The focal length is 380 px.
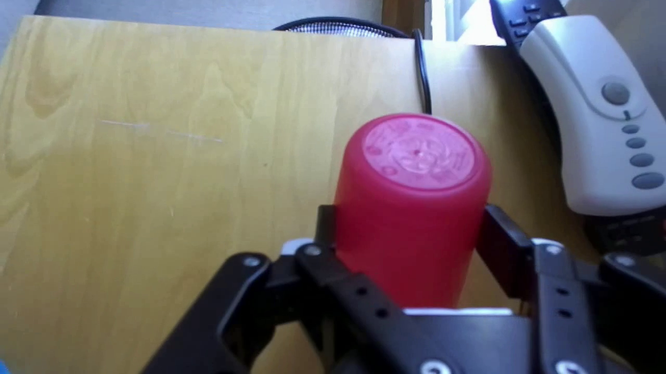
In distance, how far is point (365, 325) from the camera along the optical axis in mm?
83

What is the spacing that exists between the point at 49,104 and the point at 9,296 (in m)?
0.138

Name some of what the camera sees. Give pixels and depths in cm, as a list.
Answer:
- black remote control [524,21]: 27.6 cm

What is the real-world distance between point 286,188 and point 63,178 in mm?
154

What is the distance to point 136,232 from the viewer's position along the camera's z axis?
249 mm

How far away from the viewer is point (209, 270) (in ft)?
0.789

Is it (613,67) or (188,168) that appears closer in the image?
(613,67)

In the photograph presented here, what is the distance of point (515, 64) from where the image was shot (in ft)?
0.938

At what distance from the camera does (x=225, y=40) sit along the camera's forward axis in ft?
0.993

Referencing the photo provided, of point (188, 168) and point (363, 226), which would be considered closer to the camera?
point (363, 226)

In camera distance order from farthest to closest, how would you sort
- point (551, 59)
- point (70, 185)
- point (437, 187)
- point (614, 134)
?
point (70, 185), point (551, 59), point (614, 134), point (437, 187)

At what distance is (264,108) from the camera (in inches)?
11.05

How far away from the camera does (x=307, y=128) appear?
0.903 ft

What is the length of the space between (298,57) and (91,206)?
0.181 metres

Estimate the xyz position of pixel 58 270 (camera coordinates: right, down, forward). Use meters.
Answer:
(-0.175, 0.052, 0.241)

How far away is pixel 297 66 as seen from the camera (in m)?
0.294

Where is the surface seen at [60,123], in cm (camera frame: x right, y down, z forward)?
(-20.0, -4.7, 27.7)

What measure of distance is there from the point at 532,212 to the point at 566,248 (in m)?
0.030
